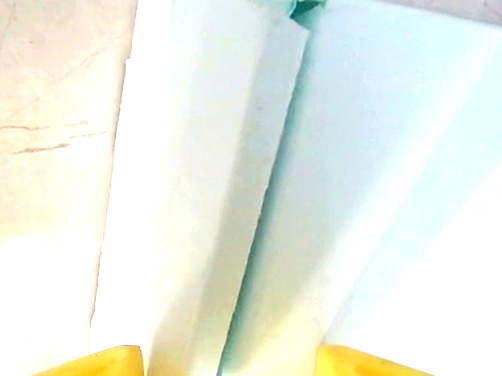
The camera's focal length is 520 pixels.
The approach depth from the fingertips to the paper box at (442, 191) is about 2.3 cm.
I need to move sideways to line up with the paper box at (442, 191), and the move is 4.3 cm right.
